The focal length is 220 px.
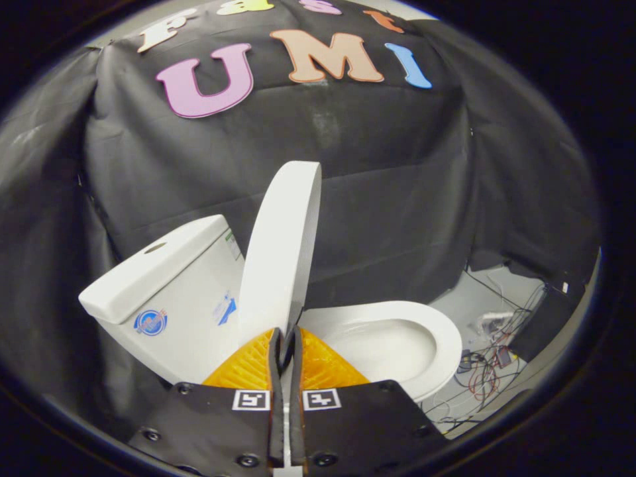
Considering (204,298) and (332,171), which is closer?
(204,298)

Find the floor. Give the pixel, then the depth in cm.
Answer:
[470, 305], 76.2 cm

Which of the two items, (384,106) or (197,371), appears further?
(384,106)

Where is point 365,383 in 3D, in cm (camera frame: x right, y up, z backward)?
(2.4, -7.3, -7.4)

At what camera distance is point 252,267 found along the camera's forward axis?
12.9 cm

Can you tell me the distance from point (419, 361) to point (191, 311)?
1.552 ft

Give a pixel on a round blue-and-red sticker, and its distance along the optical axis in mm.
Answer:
(151,322), 198 mm

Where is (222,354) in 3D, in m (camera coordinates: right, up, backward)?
(-0.167, -0.244, -0.313)

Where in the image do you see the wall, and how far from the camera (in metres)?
[377,199], 0.712 metres

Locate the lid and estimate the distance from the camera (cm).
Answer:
[280, 245], 13.2 cm

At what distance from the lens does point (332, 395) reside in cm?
6.1

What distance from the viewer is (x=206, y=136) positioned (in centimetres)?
49.3

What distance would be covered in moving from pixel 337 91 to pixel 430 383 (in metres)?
0.871

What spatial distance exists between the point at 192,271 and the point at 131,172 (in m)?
0.471

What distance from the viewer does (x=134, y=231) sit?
1.601 feet

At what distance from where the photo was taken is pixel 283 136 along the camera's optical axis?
0.557 meters

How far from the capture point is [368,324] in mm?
475

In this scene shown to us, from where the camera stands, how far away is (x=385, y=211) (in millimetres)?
736

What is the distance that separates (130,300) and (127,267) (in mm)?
107

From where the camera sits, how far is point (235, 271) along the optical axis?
0.436 meters

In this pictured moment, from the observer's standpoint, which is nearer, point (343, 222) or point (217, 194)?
point (217, 194)
